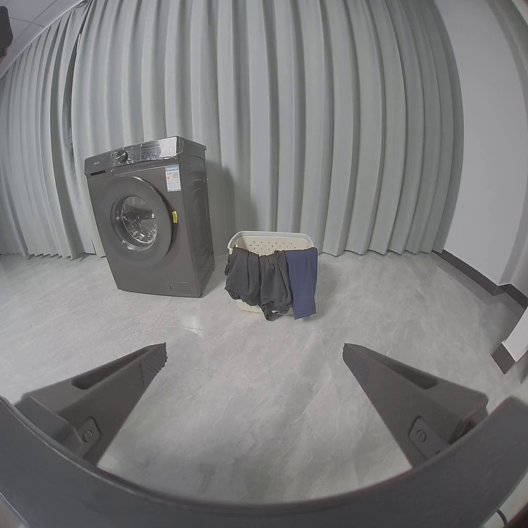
the navy cloth at pixel (301, 261) span across ... 10.6 cm
real length of the navy cloth at pixel (301, 261) ... 27.4 cm
depth order the navy cloth at pixel (301, 261) vs the basket at pixel (263, 243) - farther ... The basket
